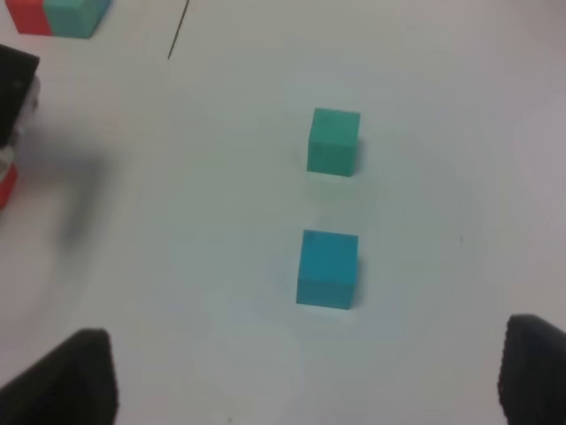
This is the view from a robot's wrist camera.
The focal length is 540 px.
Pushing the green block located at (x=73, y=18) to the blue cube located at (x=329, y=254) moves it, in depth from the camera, closer
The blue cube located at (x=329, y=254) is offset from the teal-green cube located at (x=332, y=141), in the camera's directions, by 0.009 metres to the left, 0.092 metres down and 0.073 metres back.
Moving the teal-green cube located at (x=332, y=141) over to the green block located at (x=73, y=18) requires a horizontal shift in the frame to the left.
